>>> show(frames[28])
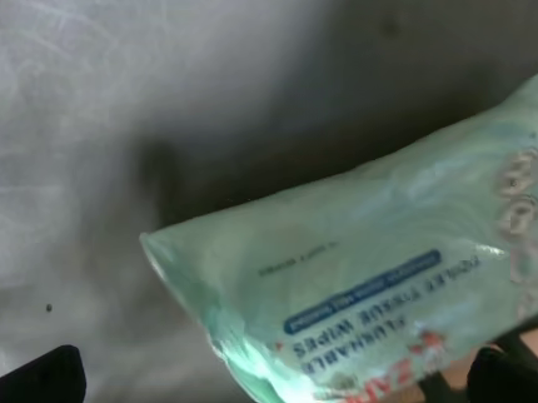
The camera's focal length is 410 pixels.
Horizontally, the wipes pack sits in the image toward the right.
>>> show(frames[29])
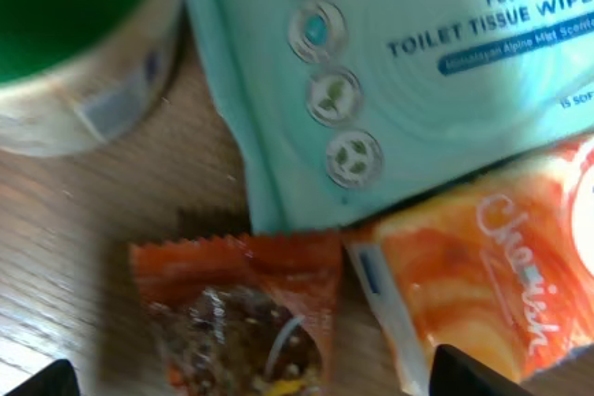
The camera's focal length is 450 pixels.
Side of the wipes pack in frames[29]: right.
